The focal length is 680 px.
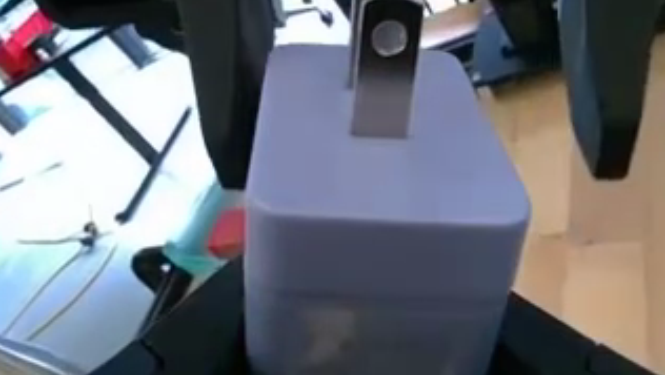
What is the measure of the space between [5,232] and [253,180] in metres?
4.200

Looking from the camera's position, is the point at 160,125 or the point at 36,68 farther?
the point at 160,125

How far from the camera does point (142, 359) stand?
0.227 ft

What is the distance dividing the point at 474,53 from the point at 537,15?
0.266 feet

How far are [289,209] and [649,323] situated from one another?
0.386m

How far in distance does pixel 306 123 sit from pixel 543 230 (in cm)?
43.5

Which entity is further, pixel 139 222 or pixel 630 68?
pixel 139 222

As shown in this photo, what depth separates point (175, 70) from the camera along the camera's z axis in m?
3.963

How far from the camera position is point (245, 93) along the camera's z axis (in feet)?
0.309

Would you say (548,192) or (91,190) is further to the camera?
(91,190)

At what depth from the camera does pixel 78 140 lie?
13.401ft

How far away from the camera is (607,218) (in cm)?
46.3

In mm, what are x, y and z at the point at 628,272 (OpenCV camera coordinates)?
(177, 51, 426)

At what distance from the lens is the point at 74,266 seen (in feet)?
9.756

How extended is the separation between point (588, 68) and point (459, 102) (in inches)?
0.70

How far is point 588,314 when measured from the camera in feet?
1.384

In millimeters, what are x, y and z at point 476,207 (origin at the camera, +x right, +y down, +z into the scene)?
(14, 2, 67)

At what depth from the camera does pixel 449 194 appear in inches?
2.69

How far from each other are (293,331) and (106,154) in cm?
385.6

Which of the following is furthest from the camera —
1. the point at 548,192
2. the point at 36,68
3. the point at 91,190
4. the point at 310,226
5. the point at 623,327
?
the point at 91,190

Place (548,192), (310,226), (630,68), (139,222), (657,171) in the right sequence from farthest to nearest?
(139,222)
(548,192)
(657,171)
(630,68)
(310,226)

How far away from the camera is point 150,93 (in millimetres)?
3893

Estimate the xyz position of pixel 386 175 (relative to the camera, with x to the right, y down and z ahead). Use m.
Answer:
(0.005, -0.001, 0.070)
